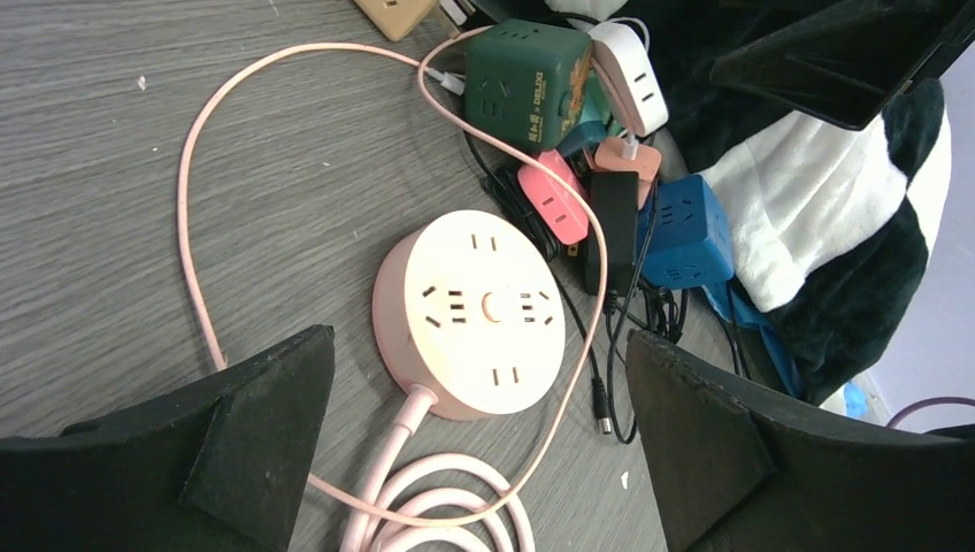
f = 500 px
The blue cube socket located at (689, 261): which way does the green adapter located at (529, 58) have to move to get there, right or left? -> right
Determine whether the black adapter located at (614, 186) lies to the right or left of the gripper in image coordinates. -> right
In camera-relative terms, what left/right, up/down and forward/back movement carries the green adapter located at (529, 58) to the position of the white plug located at (621, 56)? (Unit: inches) -> 2.1 to the right, 0.3 up, 0.6 forward
The green adapter located at (529, 58) is the goal: which vertical direction on screen gets the black adapter located at (614, 186) there? -> up
Given the blue cube socket, is the green adapter located at (529, 58) down or up from it in the picture? -> up
